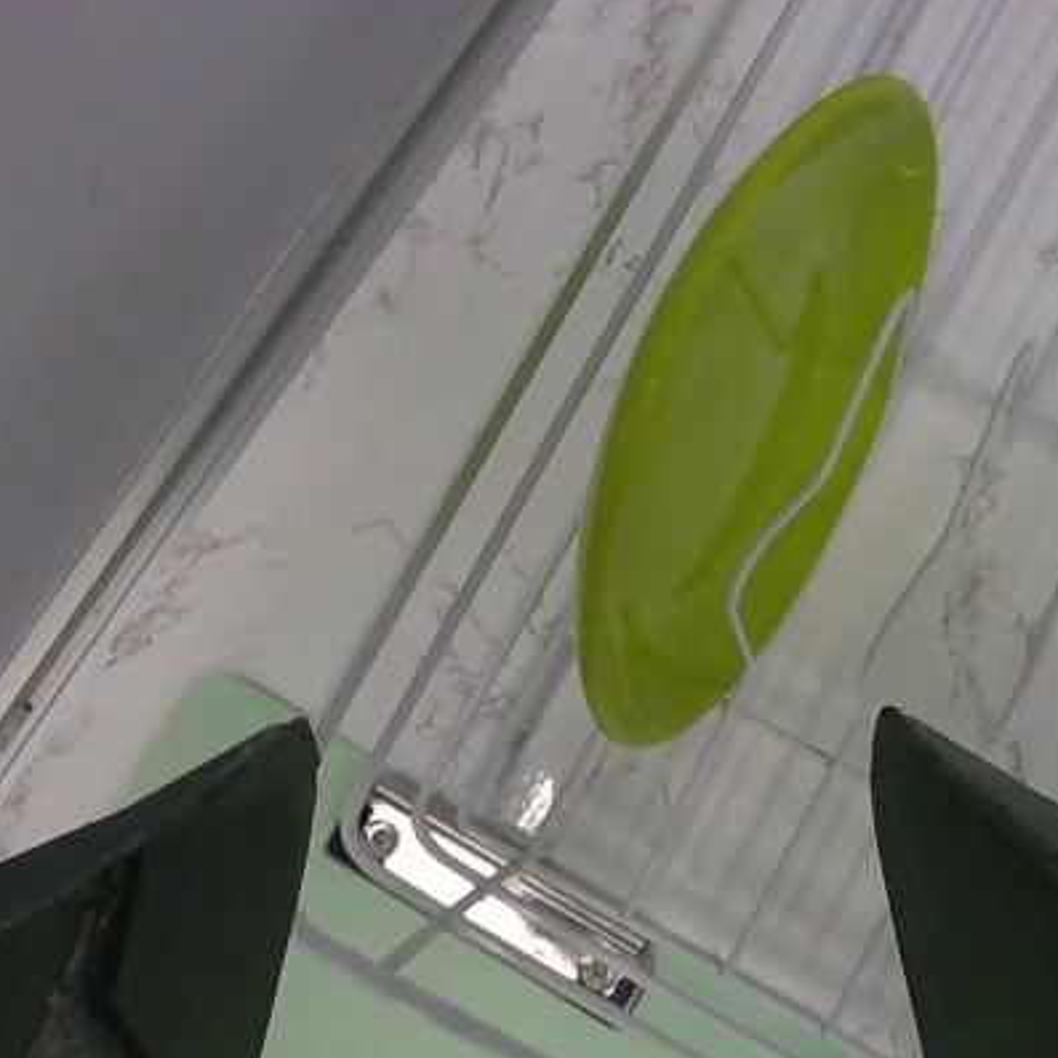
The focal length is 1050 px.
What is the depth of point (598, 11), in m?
0.336
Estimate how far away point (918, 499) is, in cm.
30.5
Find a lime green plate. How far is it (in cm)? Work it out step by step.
Location: (760, 374)
Edge pixels: (617, 738), (881, 78)
Size in the image = sqrt((881 - 617)**2 + (738 - 78)**2) = 711 px
Real size ~ 13.4 cm
Distance = focal length * real size / size in the image = 1050 * 13.4 / 711 = 19.8 cm
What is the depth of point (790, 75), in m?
0.328
